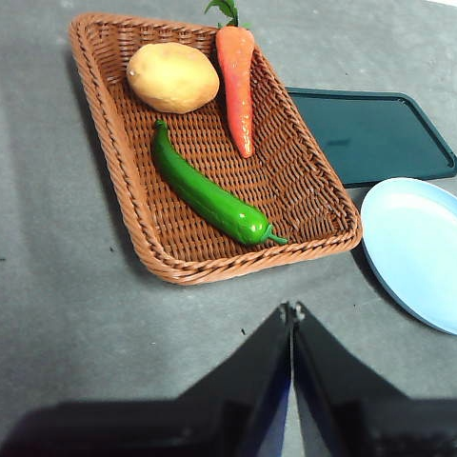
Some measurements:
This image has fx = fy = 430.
In the gripper's own frame, what is the left/right and up/down move toward the orange carrot? (Unit: meters) Answer in JSON. Positive means right and down.
Answer:
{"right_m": -0.055, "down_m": -0.054}
to get to the tan potato, which way does the gripper go and how far on each axis
(Unit: meters) Answer in JSON. Use signs: + is right and down and forward.
Answer:
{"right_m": -0.108, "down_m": -0.062, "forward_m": 0.311}
Where does the green pepper sit laterally compared with the fingertips? (Unit: meters) Answer in JSON. Use signs: + is right.
Answer:
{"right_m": -0.071}
Hey, is the wicker basket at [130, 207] within 0.092 metres of your fingertips right now? Answer in JSON.
Answer:
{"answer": false}
What distance along the pointing axis separates the jaws from the green pepper? (Unit: meters) Answer in JSON.
Answer:
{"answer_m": 0.239}
